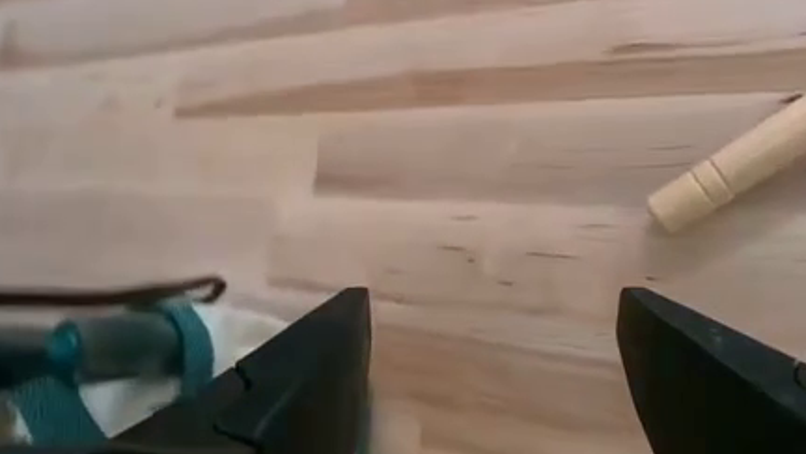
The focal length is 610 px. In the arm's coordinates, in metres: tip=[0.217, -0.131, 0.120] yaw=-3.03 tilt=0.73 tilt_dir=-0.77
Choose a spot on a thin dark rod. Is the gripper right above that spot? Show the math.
Thin dark rod: pixel (62, 294)
Going straight down, the gripper lands at: (656, 311)
Gap right in the picture: about -0.358 m
Gap up in the picture: about 0.010 m
Picture right, in the arm's axes = (cos(yaw), sin(yaw)) = (cos(-3.03), sin(-3.03)) = (-0.994, -0.111)
Picture up, in the arm's axes = (-sin(yaw), cos(yaw)) = (0.111, -0.994)
Move = gap right * picture right + gap up * picture up = -0.358 * (-0.994, -0.111) + 0.010 * (0.111, -0.994) = (0.357, 0.030) m
Goal = tip + move = (0.217, -0.131) + (0.357, 0.030) = (0.574, -0.101) m
Length of the move = sqrt(0.357^2 + 0.030^2) = 0.358 m
Lined up (within 0.02 m)? 0.358 >= 0.02, so no
